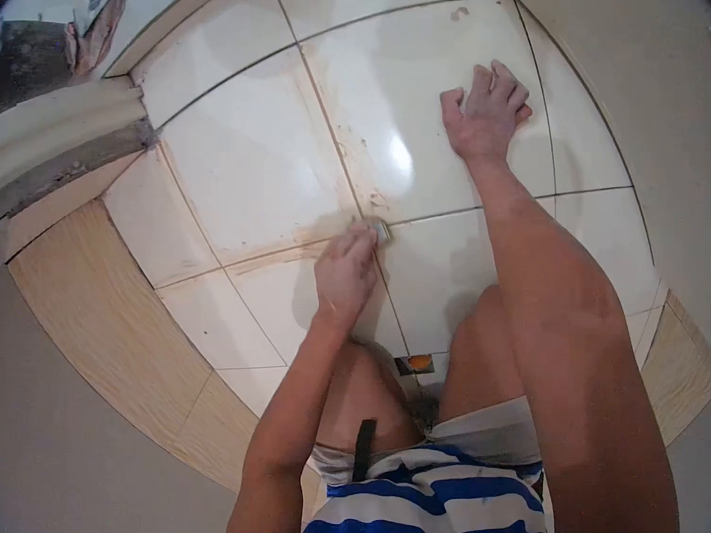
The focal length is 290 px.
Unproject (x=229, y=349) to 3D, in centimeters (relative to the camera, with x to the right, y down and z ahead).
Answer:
(-32.4, 21.1, 68.3)

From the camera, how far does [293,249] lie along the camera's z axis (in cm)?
49.2

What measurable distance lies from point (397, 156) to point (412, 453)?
1.381ft

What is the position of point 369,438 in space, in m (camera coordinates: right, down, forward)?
(0.021, 0.276, 0.413)

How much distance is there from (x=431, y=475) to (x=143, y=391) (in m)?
0.650

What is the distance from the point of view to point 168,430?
0.535 metres

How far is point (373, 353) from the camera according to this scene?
51.7cm

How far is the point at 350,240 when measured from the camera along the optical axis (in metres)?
0.382

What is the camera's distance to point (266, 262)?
519 millimetres

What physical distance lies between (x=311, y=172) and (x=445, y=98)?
0.217m

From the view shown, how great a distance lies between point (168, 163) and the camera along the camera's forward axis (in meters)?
0.430

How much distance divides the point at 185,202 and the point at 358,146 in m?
0.335

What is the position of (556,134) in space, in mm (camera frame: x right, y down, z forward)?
(280, -190, 308)

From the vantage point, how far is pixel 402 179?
1.299 ft

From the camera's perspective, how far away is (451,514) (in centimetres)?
18.8

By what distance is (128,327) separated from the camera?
52.6 centimetres
